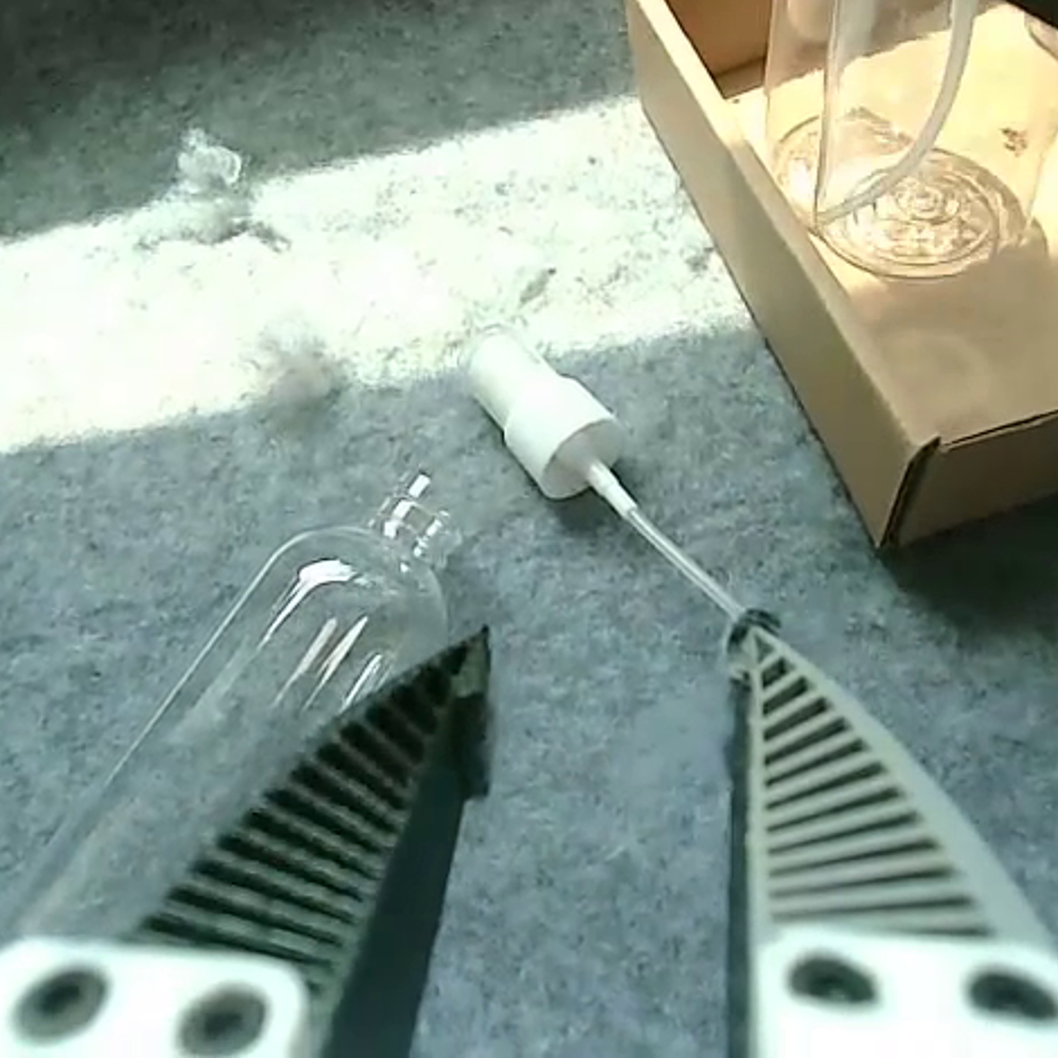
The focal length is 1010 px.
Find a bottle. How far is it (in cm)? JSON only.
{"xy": [343, 608], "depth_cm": 23.0}
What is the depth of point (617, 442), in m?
0.227
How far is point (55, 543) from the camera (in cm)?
25.0
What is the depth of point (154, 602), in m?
0.238
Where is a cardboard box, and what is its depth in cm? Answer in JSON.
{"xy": [1002, 383], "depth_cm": 22.8}
